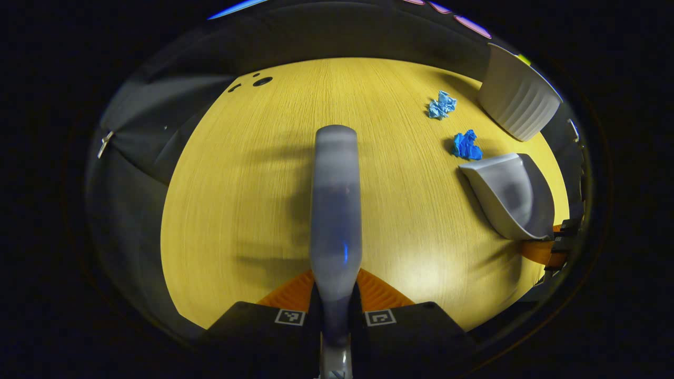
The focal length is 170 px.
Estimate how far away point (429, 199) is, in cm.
17.6
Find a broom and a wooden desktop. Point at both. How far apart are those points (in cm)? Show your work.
Broom: pixel (335, 200), depth ≈ 10.8 cm
Wooden desktop: pixel (253, 173), depth ≈ 20.4 cm
Gap across the image ≈ 11.6 cm
Depth gap = 20.4 - 10.8 = 9.6 cm
Straight-line distance = √(gap across the image² + depth gap²) = √(11.6² + 9.6²) = 15.1 cm
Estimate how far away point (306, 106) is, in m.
0.25
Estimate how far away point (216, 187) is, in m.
0.20
